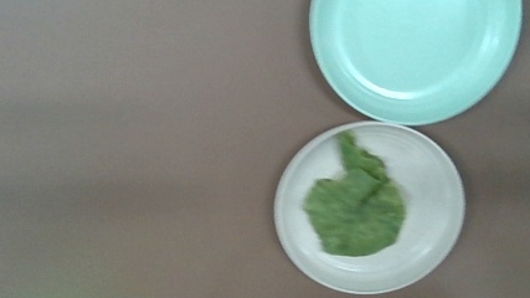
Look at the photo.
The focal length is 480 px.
Hit the mint green plate at pixel (416, 16) from its right side, as seen in the image: would it move toward the picture's middle?
A: yes
B: no
A
Sorting the image centre and the beige plate at pixel (435, 207) by x ascending, which comes first, the object or the centre?
A: the centre
B: the object
A
